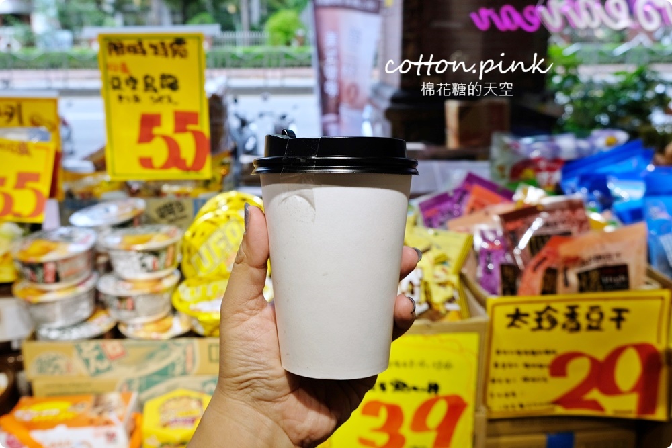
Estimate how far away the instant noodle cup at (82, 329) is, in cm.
97.8
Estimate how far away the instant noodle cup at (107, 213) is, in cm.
100.8
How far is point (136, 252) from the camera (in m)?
0.909
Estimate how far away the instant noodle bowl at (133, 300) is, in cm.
93.3
